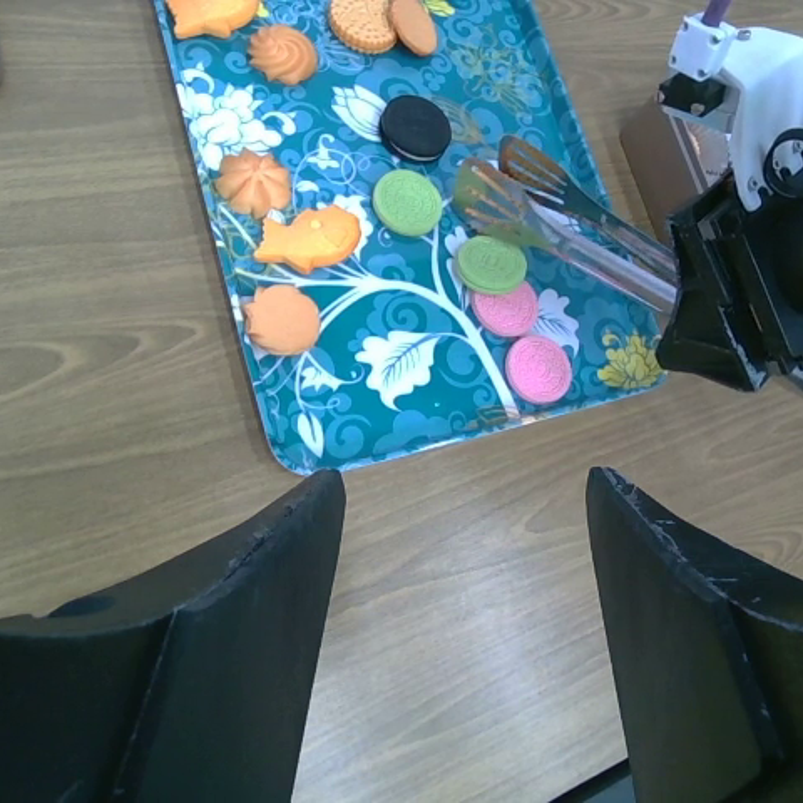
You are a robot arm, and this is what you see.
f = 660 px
Considering only the image's vertical axis, the way the orange-brown cookie at pixel [281, 51] lies from the green cookie at pixel [407, 201] is up.
In this photo, the way the green cookie at pixel [407, 201] must go, left or right, to reach the orange-brown cookie at pixel [281, 51] is left.
In image terms, to be aligned with the gripper, the teal floral tray at pixel [400, 377] must travel to the right.
Side of the gripper the orange cookie at pixel [322, 238] is on (as seen in the image): left
